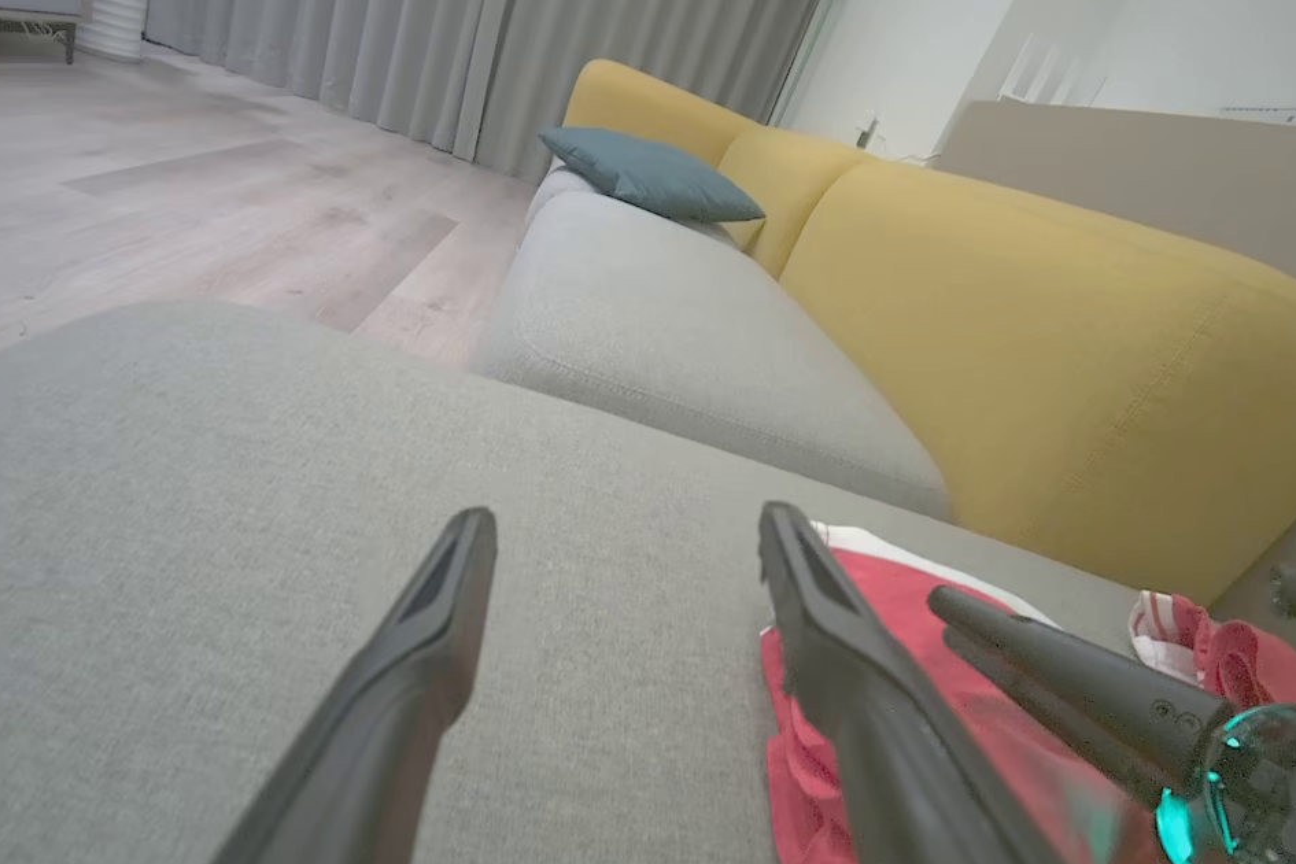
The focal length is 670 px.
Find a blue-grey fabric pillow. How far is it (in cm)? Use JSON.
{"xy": [643, 173], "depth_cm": 164.8}
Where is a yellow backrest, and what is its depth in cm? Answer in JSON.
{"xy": [1125, 379], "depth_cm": 66.8}
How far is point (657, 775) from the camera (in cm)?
23.6
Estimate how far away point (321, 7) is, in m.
3.135
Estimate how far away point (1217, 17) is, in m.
1.345
